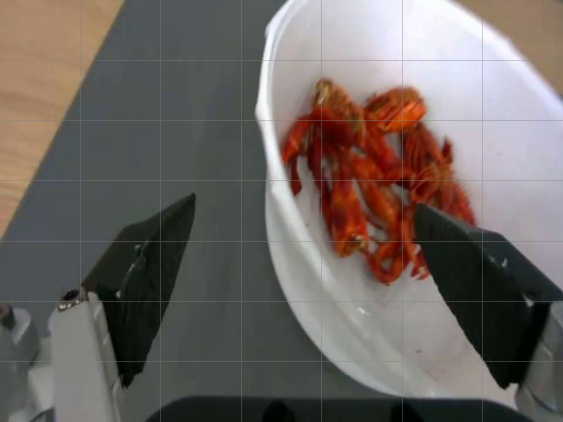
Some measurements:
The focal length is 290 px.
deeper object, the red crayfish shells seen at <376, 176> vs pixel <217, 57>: pixel <217, 57>
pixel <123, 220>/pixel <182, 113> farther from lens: pixel <182, 113>
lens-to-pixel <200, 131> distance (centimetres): 25
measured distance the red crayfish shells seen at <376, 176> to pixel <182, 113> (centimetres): 17
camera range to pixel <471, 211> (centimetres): 24
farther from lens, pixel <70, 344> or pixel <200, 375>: pixel <200, 375>
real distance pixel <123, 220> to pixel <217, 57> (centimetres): 16
